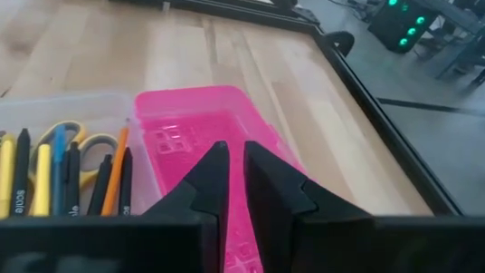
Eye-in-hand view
left/right distance from the fingertips to the orange pencil near column 122, row 141
A rough figure will do.
Left 0.09 meters
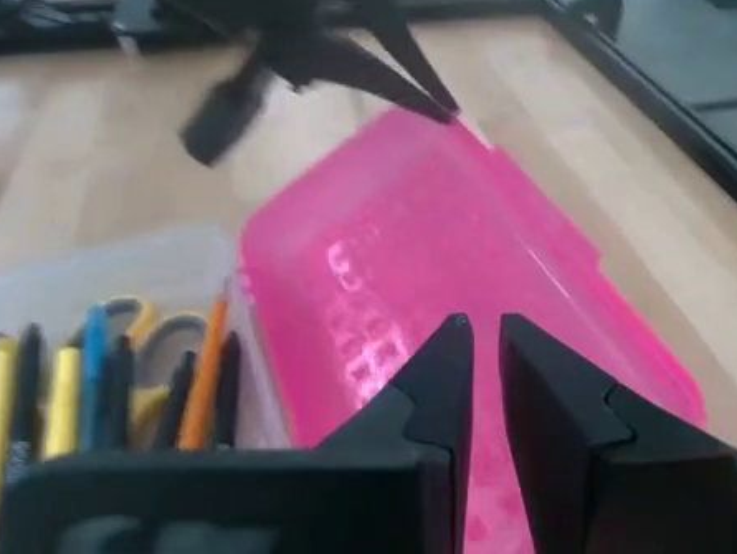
left/right distance from the fingertips to the orange pencil near column 194, row 435
A rough figure will do.
Left 0.11 meters
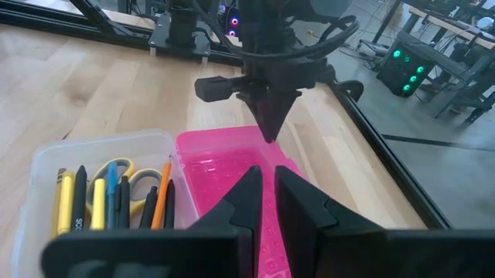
left/right distance from the fingertips to the orange pencil near column 162, row 191
A rough figure will do.
Left 0.10 meters
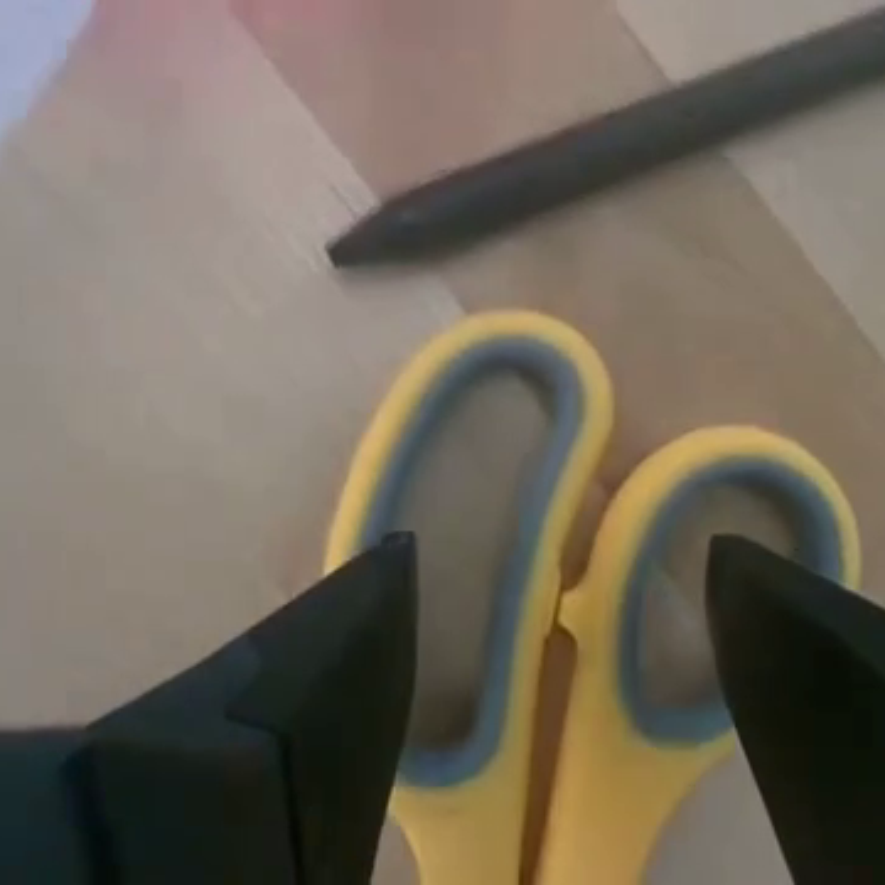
left/right distance from the fingertips to the yellow-handled scissors near column 637, row 746
A rough figure will do.
Right 0.01 meters
